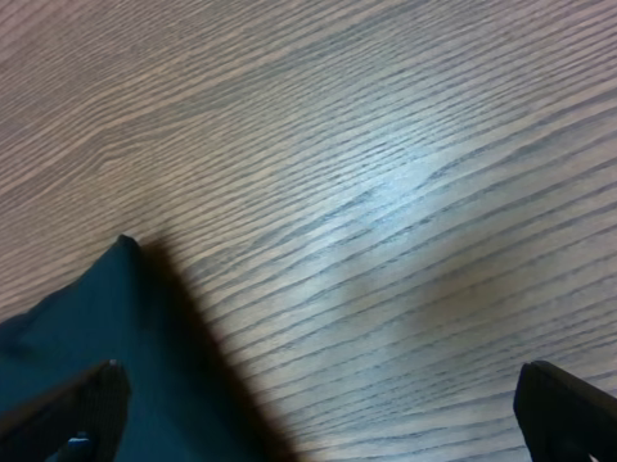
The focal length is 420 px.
Would you say the spot at (514, 309) or the spot at (90, 155) is farther from the camera?
The spot at (90, 155)
What's the camera depth reading for the spot at (41, 128)?
28.7 cm
What distance is there between the spot at (360, 259) and the spot at (595, 315)?
11.9 cm
Quick one: depth of the spot at (595, 315)?
19.8 cm
What's the range from the camera to the spot at (534, 230)?
20.5 cm
